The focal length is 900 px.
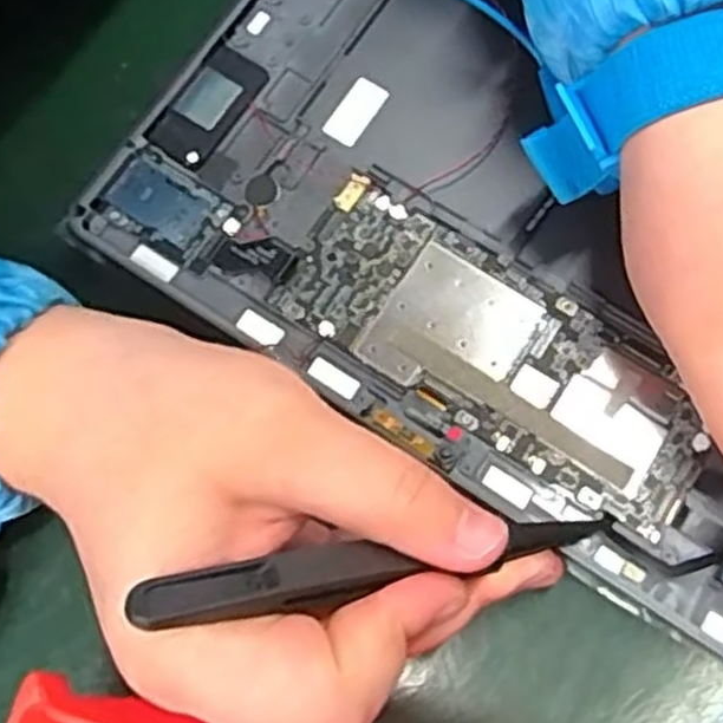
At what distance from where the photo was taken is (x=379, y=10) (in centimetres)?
27.2

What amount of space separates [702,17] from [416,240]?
0.105 m

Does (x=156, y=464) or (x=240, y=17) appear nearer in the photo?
(x=156, y=464)

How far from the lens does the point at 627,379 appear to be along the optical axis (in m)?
0.237

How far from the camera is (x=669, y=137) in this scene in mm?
177

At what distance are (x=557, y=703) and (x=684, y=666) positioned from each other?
0.116 feet

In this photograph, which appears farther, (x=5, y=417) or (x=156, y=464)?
(x=5, y=417)

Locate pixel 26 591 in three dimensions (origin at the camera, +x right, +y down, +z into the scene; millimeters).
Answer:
(-89, 62, 270)

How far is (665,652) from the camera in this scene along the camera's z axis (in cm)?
23.8

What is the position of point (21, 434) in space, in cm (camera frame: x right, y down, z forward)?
(-7.1, 1.5, 21.2)

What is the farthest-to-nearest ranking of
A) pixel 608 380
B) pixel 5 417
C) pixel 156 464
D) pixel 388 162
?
pixel 388 162 → pixel 608 380 → pixel 5 417 → pixel 156 464

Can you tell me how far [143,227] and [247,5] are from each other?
0.076 meters

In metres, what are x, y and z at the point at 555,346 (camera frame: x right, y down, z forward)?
(0.054, -0.004, 0.243)

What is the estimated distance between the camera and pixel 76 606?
265 millimetres

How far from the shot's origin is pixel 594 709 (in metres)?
0.240

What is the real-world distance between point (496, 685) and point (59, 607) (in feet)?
0.395

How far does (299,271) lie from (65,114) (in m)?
0.099

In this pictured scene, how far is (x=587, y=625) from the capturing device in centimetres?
24.6

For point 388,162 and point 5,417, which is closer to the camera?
point 5,417

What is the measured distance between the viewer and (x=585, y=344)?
24.1 centimetres

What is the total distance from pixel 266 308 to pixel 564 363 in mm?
84

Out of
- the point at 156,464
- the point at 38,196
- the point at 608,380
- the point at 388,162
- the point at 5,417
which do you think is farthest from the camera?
the point at 38,196

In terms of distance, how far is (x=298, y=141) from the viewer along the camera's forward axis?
269 mm
